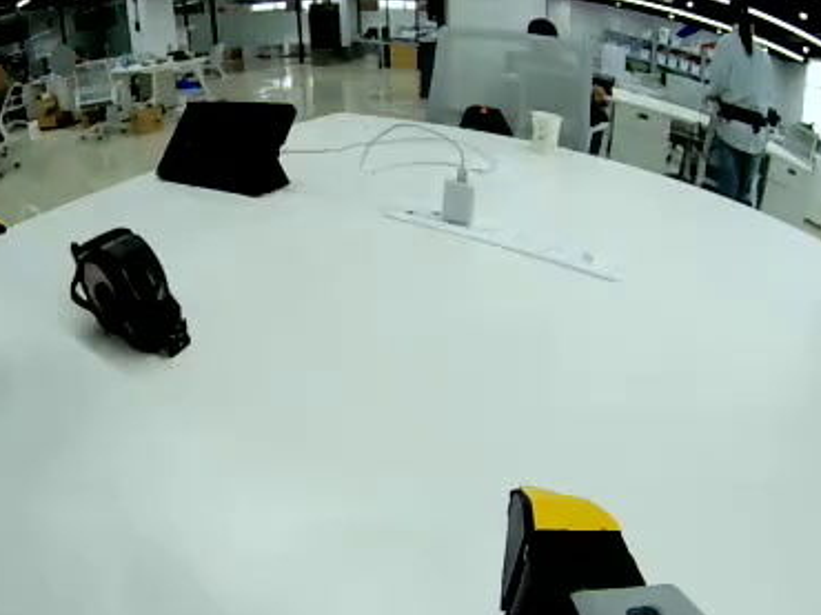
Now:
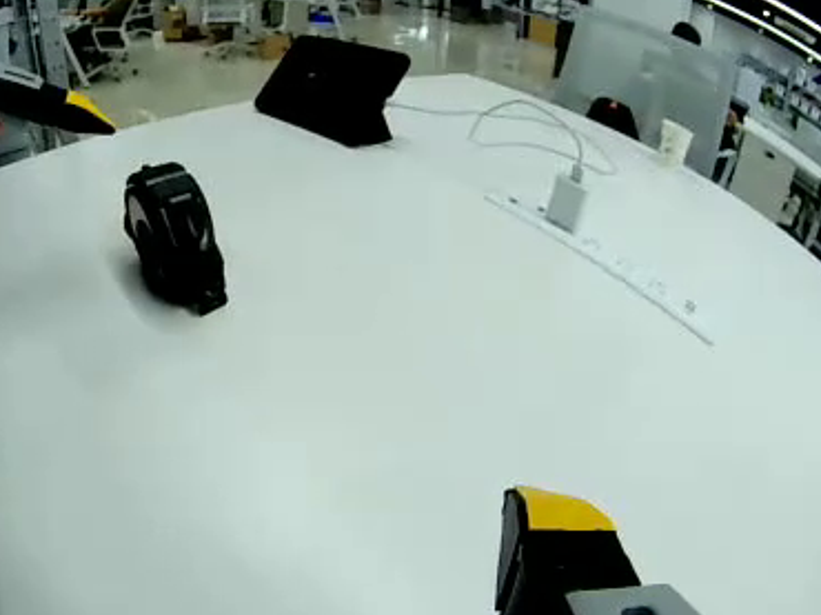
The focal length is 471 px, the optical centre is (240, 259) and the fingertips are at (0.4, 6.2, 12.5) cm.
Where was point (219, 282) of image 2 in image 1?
[179, 325]
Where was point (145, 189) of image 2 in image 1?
[102, 254]
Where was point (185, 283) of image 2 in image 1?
[150, 331]
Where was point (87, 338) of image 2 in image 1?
[69, 397]
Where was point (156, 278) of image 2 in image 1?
[124, 331]
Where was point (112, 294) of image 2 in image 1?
[78, 355]
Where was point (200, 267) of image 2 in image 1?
[161, 315]
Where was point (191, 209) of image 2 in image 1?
[148, 264]
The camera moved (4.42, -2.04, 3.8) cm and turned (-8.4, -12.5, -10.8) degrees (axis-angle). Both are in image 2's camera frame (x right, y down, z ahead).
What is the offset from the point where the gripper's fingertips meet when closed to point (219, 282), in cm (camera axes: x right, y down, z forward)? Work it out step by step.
Match in image 1: (179, 325)
Lens distortion: small
Corrected for the turn = (179, 325) rotated by (8.4, 12.5, 10.8) degrees = (277, 253)
Shift in x = 277 - 219 = 58 px
Pixels from centre = 277 - 240 = 37 px
Depth = (focal length * move right - pixels from centre * move ahead) / shift = (471 * 4.42 - 37 * 3.8) / 58 = (2081.82 - 140.6) / 58 = 1941.22 / 58 = 33.5 cm
Right of the camera = (x - centre x) * depth / focal length = (219 - 240) * 33.5 / 471 = -1.5 cm
Down from the camera = (y - centre y) * depth / focal length = (282 - 259) * 33.5 / 471 = 1.6 cm
Offset = (right, down, depth) - fingertips = (-1.5, 1.6, 33.5) - (0.4, 6.2, 12.5) = (-1.9, -4.6, 21.0) cm
Between the fingers? no
